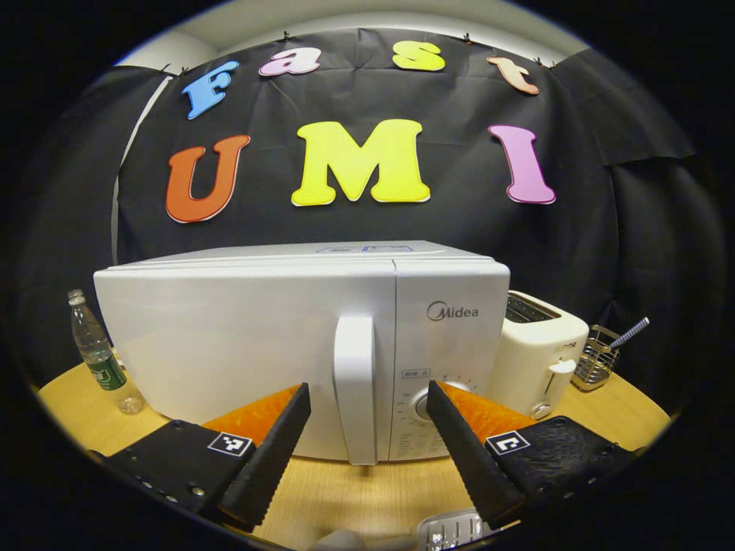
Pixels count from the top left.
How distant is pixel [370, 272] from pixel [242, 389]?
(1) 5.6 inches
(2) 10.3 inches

1

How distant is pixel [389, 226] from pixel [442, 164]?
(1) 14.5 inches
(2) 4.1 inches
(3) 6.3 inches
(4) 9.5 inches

4

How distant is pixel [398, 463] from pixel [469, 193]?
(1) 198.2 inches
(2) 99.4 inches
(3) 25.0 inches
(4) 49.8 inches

3

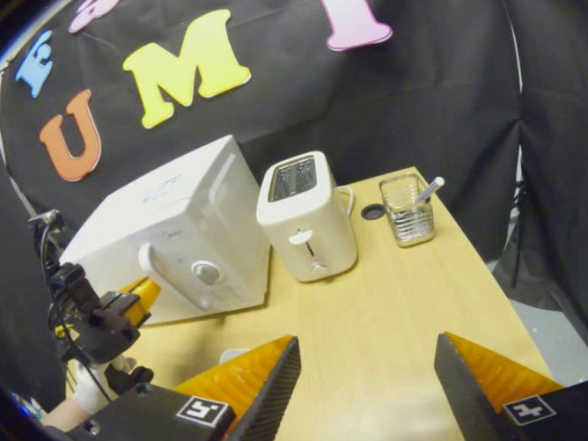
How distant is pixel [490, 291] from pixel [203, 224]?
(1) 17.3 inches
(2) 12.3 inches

1

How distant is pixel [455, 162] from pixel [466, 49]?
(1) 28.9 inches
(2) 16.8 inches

2

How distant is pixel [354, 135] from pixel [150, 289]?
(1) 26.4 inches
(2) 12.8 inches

1

